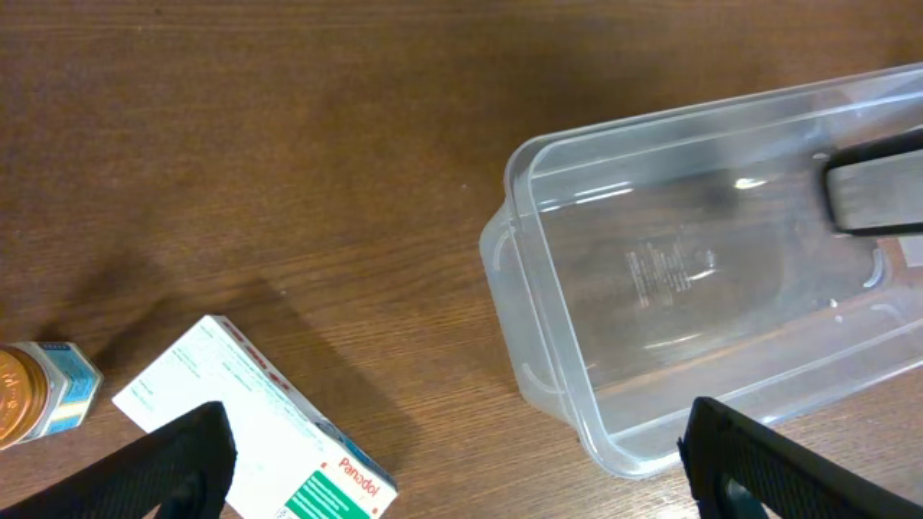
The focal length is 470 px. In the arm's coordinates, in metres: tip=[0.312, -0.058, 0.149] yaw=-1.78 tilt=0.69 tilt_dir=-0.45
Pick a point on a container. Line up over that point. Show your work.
Container: at (49, 376)
Going straight down, the gripper lands at: (402, 386)
Error right in the image ~ -0.142 m
Error up in the image ~ 0.006 m
Image right, in the arm's axes = (cos(yaw), sin(yaw)) = (cos(-1.78), sin(-1.78)) = (-0.208, -0.978)
Image up, in the arm's axes = (-sin(yaw), cos(yaw)) = (0.978, -0.208)
Move = error right * image right + error up * image up = -0.142 * (-0.208, -0.978) + 0.006 * (0.978, -0.208) = (0.035, 0.138) m
New position = tip + move = (0.312, -0.058) + (0.035, 0.138) = (0.347, 0.080) m
Distance to move = sqrt(0.035**2 + 0.138**2) = 0.142 m
Lined up before moving (within 0.02 m)? 0.142 >= 0.02, so no
